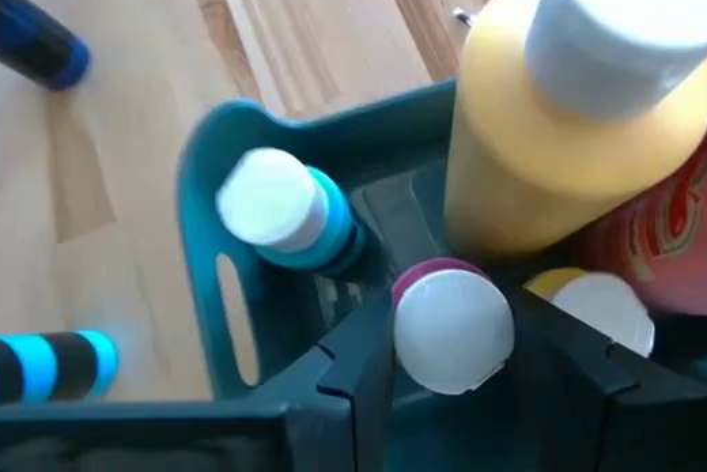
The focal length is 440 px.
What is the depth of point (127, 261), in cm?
22.4
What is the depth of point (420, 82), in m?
0.235
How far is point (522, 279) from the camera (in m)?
0.198
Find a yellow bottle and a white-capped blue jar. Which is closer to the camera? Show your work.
Yellow bottle: pixel (588, 86), depth ~ 6.8 cm
White-capped blue jar: pixel (283, 201), depth ~ 12.1 cm
Compare the depths: 6.8 < 12.1
Closer: yellow bottle
